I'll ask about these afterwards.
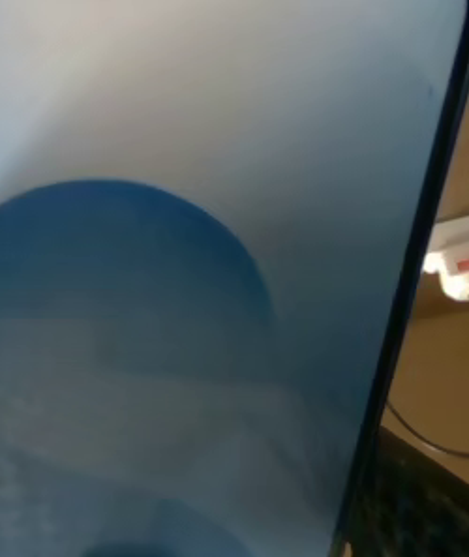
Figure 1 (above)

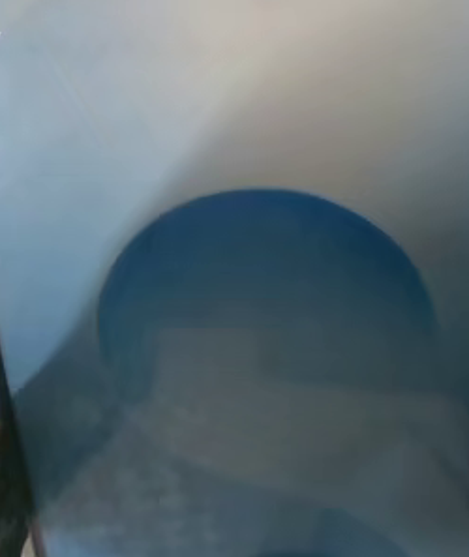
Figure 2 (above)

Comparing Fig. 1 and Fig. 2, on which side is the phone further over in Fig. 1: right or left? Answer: left
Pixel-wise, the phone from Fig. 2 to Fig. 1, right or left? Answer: left
